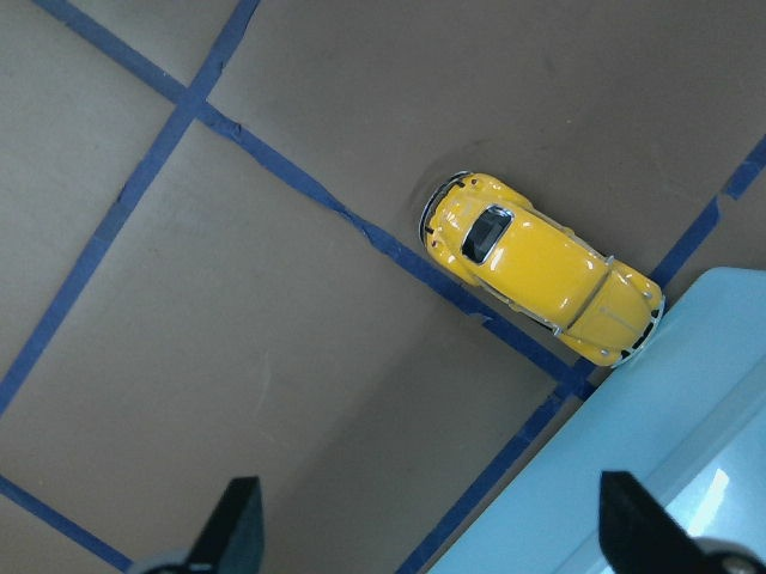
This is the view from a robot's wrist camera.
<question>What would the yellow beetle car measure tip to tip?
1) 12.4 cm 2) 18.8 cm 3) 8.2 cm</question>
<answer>1) 12.4 cm</answer>
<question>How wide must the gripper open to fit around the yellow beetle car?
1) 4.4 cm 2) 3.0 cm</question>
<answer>1) 4.4 cm</answer>
